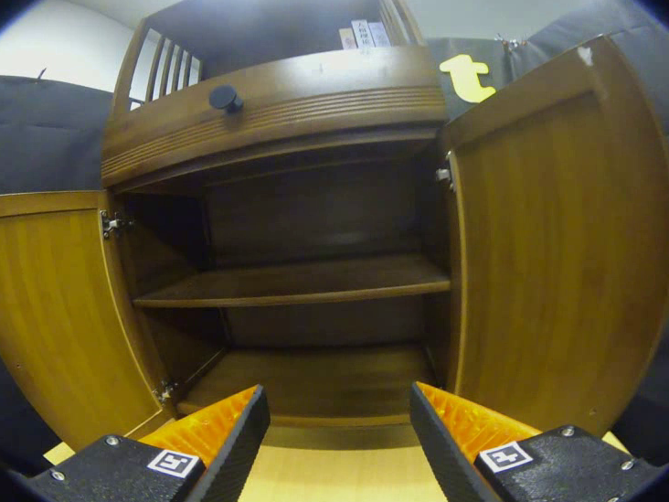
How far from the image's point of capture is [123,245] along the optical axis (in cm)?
43.4

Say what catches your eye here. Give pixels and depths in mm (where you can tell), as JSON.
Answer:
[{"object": "light wooden floor", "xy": [342, 499]}, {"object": "shoe cabinet", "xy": [297, 114], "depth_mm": 331}]

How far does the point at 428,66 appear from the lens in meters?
0.30

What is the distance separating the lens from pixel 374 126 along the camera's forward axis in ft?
1.06

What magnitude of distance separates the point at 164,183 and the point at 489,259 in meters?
0.51

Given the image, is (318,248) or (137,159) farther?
(318,248)

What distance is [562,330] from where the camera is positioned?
0.488 ft

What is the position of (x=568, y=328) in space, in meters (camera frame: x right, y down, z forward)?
(0.157, 0.057, 0.142)

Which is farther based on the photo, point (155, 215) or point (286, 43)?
point (286, 43)

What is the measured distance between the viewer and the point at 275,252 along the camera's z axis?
2.434ft

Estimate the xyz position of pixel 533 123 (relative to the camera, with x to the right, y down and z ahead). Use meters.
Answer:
(0.141, -0.104, 0.154)

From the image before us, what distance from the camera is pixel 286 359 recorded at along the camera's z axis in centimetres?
71.1

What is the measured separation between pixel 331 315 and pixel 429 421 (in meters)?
0.68

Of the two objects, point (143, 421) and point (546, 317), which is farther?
point (143, 421)

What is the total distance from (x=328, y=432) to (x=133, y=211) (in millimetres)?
654

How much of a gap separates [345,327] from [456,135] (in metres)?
0.63

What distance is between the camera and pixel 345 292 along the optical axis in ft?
1.29

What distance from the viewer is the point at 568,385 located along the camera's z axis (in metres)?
0.13
